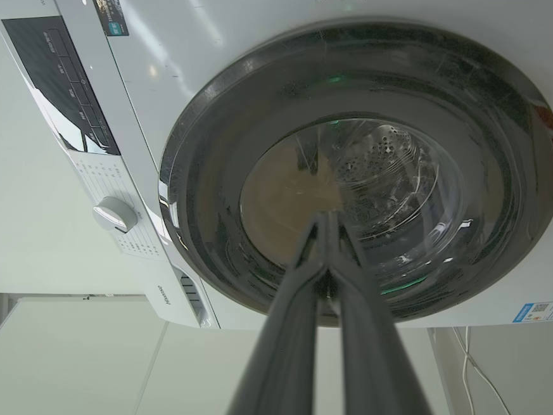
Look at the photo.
> What margin of depth does point column 464, row 218 have over point column 206, row 49 (centimeters)? Number only.
7.2
> Which is farther from the spot the photo was taken from, point column 405, row 257 or point column 517, row 96?
point column 405, row 257
> What depth would a depth sensor at the camera report for point column 448, row 104 (centimeters)? Number only.
28.2
> depth of point column 530, row 53
Give it in centimeters. Number only.
27.5
> Find the depth of point column 494, row 388. Give it in centimeters. Number only.
85.5
